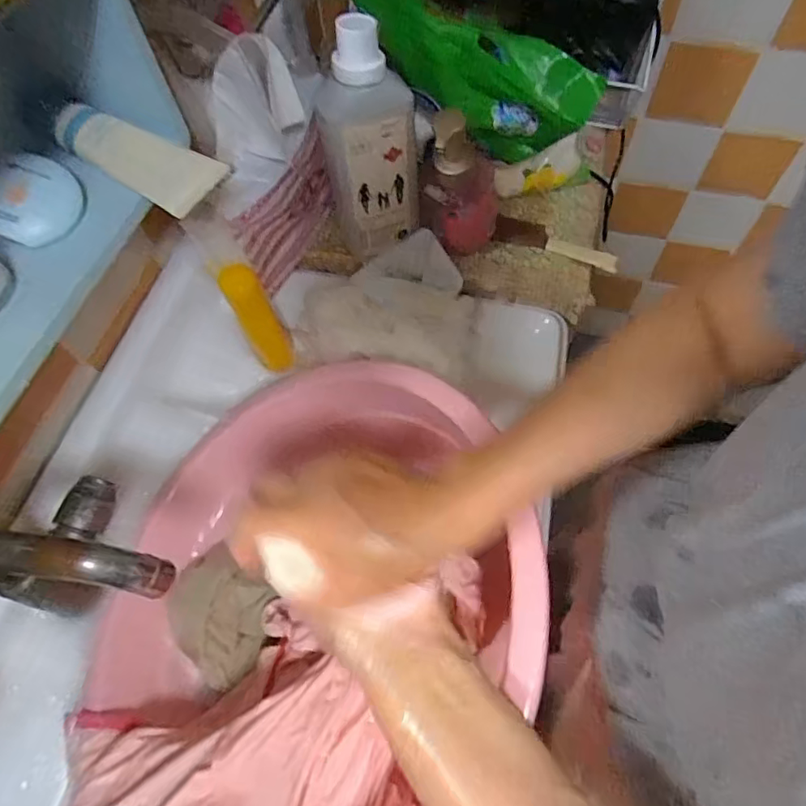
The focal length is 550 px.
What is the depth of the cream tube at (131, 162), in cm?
43.0
